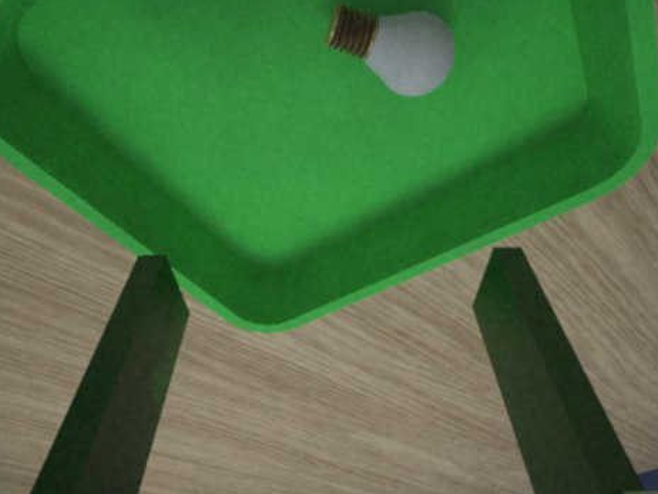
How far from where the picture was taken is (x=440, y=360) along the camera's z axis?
30.2cm

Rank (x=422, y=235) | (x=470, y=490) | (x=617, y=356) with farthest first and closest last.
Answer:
(x=470, y=490)
(x=617, y=356)
(x=422, y=235)

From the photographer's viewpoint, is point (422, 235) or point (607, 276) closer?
point (422, 235)

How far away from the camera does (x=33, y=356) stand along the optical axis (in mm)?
278

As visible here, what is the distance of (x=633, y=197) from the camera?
20.4 cm

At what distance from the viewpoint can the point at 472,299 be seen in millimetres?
255

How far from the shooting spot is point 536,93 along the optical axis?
16.2 cm

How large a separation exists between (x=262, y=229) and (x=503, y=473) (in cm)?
44.3

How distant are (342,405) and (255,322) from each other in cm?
17.8

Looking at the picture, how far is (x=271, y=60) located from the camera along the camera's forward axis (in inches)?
5.88

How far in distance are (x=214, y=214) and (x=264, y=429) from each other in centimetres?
24.8

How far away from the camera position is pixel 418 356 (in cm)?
29.7

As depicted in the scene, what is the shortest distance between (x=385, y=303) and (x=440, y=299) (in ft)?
0.113

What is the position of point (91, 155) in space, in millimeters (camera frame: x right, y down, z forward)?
(-92, -35, 158)

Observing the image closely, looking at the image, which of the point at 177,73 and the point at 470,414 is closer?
the point at 177,73

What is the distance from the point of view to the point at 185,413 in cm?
34.3

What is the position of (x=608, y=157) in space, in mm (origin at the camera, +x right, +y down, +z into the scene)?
(104, -34, 152)
